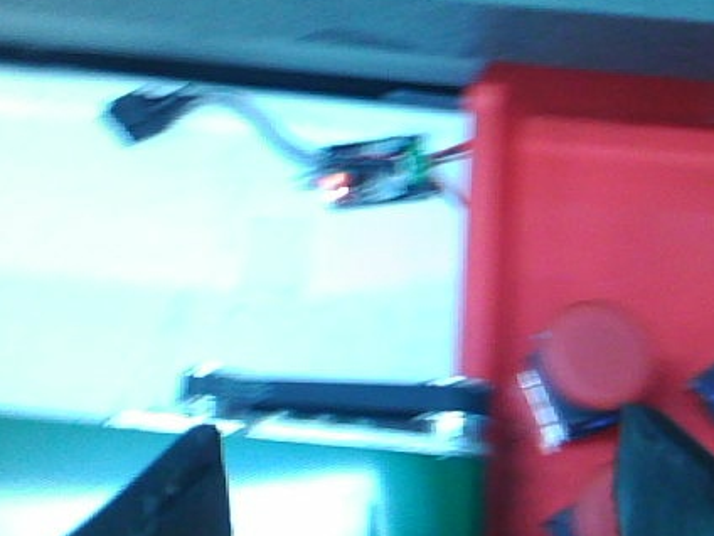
Query: whats closer to the camera pixel (17, 402) or pixel (303, 381)
Tell me briefly.
Result: It's pixel (303, 381).
Query: Report the depth value at pixel (58, 123). Measure in inches. Tell me briefly.
Result: Somewhere near 16.5 inches.
Query: Along the viewing direction, how far away is pixel (369, 80) (inches)? Tell me briefly.
Result: Close to 16.2 inches.
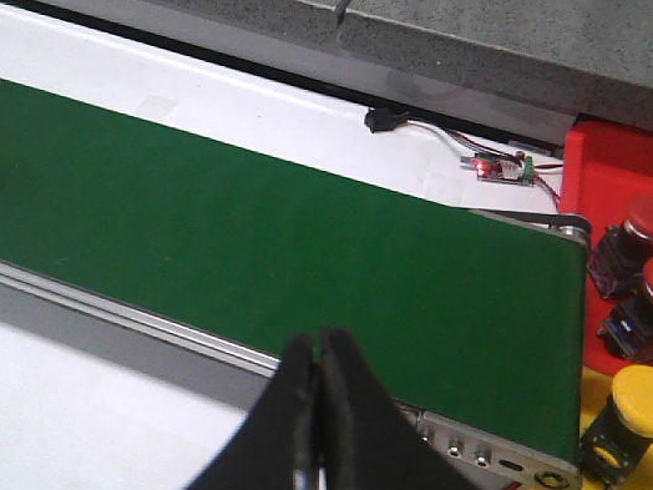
Query: whats closer to the camera pixel (419, 352) or pixel (109, 70)
Tell me briefly.
Result: It's pixel (419, 352).
Query: Report the depth value at pixel (148, 38). Measure in inches. Tell me briefly.
Result: Somewhere near 25.1 inches.
Query: Along the viewing direction, how far away is pixel (165, 87) (inches)? Tell me briefly.
Result: Close to 23.2 inches.
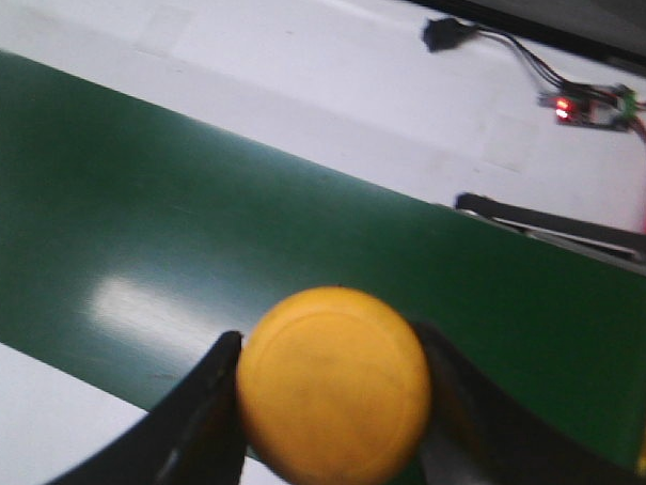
Query: whats closer to the camera pixel (213, 150) or pixel (47, 31)
Tell me briefly.
Result: It's pixel (213, 150).
Query: Report the depth value at pixel (371, 82). Measure in inches. Tell me briefly.
Result: Somewhere near 15.0 inches.
Query: Along the viewing direction, how far away is pixel (578, 356) (inches)? Tell me briefly.
Result: Close to 9.7 inches.
